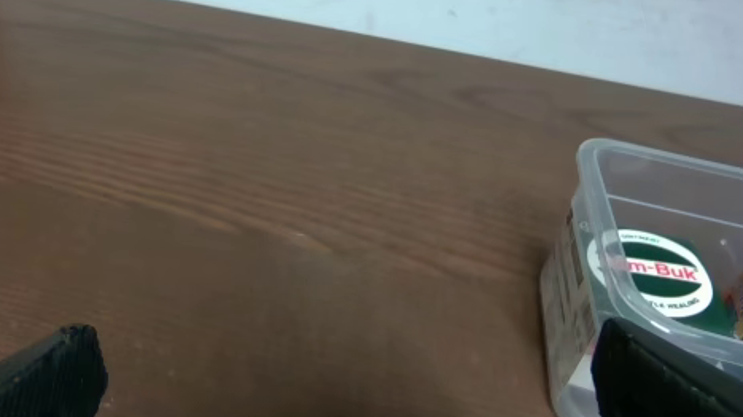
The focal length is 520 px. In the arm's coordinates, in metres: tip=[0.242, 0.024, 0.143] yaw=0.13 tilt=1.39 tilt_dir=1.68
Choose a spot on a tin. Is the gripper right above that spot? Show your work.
Tin: pixel (651, 272)
Where the gripper would land: below the image
Error right in the image ≈ 0.170 m
Error up in the image ≈ 0.115 m
Image right, in the arm's axes = (cos(yaw), sin(yaw)) = (cos(0.13), sin(0.13)) = (0.992, 0.130)
Image up, in the arm's axes = (-sin(yaw), cos(yaw)) = (-0.130, 0.992)
Move = error right * image right + error up * image up = 0.170 * (0.992, 0.130) + 0.115 * (-0.130, 0.992) = (0.154, 0.136) m
Target = tip + move = (0.242, 0.024) + (0.154, 0.136) = (0.396, 0.160) m
Distance to move = sqrt(0.154^2 + 0.136^2) = 0.205 m
Lined up (within 0.02 m)? 0.205 >= 0.02, so no
